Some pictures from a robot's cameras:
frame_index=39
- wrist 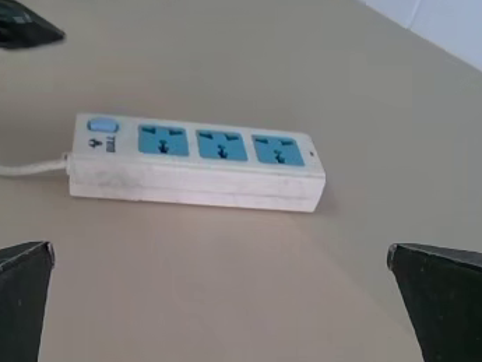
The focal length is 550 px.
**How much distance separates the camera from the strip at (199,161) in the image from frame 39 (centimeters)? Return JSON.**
{"estimate_cm": 36.7}

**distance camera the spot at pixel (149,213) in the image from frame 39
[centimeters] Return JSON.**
{"estimate_cm": 36.5}

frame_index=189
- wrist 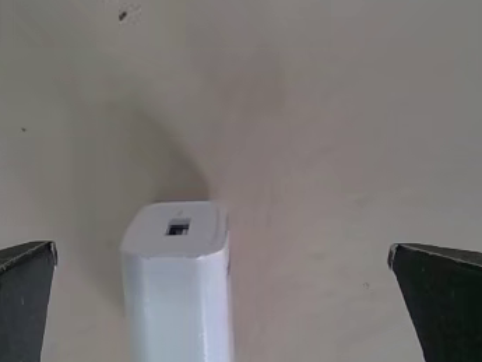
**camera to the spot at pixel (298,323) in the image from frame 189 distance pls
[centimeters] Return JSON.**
{"estimate_cm": 14.8}

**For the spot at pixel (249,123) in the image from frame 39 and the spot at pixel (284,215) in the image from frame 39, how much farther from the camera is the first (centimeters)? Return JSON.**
{"estimate_cm": 8.3}

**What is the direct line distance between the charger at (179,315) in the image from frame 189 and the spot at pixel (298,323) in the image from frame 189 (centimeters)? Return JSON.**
{"estimate_cm": 4.4}

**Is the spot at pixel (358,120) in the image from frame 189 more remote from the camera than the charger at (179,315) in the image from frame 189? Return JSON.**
{"estimate": true}

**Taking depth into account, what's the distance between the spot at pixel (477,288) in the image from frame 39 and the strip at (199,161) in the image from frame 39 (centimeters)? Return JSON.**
{"estimate_cm": 29.3}

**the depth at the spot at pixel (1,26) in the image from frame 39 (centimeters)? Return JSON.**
{"estimate_cm": 27.5}

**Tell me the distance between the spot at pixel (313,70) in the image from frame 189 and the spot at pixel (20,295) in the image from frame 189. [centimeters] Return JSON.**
{"estimate_cm": 8.9}

